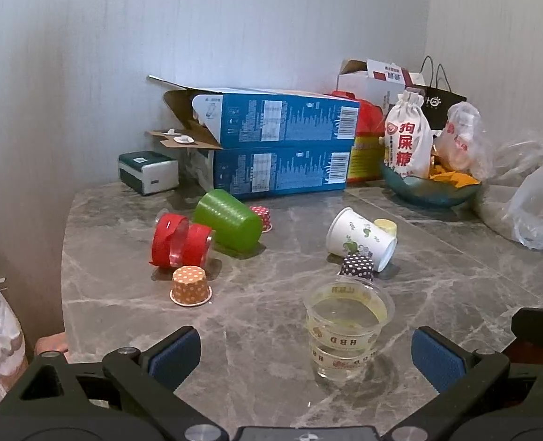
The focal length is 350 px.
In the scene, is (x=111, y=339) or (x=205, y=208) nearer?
(x=111, y=339)

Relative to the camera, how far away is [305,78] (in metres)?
0.926

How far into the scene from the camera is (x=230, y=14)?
75.2 cm

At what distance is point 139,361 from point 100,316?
0.951ft

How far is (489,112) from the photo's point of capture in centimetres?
92.5

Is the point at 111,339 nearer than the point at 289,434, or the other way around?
the point at 289,434

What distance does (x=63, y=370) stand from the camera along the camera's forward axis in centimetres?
7.7

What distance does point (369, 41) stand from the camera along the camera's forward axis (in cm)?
96.9

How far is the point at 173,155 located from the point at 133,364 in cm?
70.4

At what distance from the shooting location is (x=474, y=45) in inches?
35.74

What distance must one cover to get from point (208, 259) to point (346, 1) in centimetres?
86.8

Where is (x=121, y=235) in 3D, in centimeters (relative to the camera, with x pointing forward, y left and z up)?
(51.5, 23.5, -1.9)

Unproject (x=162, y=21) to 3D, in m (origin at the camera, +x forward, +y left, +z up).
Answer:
(0.685, 0.258, 0.460)

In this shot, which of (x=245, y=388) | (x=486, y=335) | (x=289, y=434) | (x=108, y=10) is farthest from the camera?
(x=108, y=10)

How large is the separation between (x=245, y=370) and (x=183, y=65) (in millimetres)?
707

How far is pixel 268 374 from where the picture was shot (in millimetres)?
287

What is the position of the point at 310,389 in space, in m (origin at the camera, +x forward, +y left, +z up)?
(0.271, -0.031, -0.143)

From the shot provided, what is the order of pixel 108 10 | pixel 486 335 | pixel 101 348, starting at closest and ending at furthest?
pixel 101 348 < pixel 486 335 < pixel 108 10

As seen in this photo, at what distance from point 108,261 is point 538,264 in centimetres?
70.4

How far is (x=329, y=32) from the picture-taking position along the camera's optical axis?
897 mm

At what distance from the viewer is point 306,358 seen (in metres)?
0.306

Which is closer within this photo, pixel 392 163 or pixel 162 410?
pixel 162 410

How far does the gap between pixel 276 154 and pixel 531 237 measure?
0.525 metres
